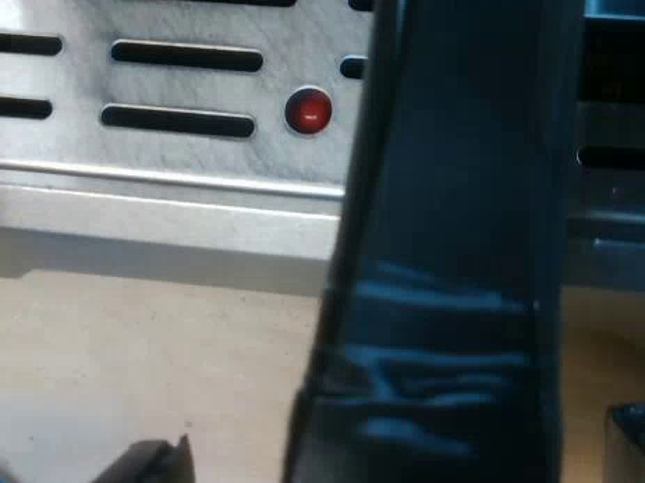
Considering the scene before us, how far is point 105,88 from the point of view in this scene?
208 millimetres

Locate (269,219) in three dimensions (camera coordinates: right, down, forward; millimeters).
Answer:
(-12, -5, 198)

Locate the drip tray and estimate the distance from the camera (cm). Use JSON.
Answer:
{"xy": [201, 68], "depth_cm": 20.5}

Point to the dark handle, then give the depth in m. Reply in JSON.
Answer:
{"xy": [445, 291], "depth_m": 0.078}

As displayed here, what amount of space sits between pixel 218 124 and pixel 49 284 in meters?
0.094

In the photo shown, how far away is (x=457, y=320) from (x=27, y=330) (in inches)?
8.34

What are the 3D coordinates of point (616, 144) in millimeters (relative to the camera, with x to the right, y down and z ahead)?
(64, -21, 184)

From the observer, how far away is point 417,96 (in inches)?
3.23

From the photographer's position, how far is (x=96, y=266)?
228 millimetres

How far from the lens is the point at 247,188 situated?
19.8 centimetres

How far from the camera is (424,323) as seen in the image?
0.078 meters

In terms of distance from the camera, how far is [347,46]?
19.9 centimetres

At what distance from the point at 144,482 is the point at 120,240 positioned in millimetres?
114

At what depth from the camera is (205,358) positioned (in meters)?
0.251

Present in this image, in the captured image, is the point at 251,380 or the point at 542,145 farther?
the point at 251,380

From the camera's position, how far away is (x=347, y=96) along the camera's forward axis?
19.7 cm

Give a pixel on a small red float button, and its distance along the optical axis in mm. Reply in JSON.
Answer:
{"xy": [307, 110], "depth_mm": 199}

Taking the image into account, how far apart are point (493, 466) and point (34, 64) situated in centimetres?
17.2

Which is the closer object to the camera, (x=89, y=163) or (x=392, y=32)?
(x=392, y=32)

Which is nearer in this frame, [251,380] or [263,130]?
[263,130]
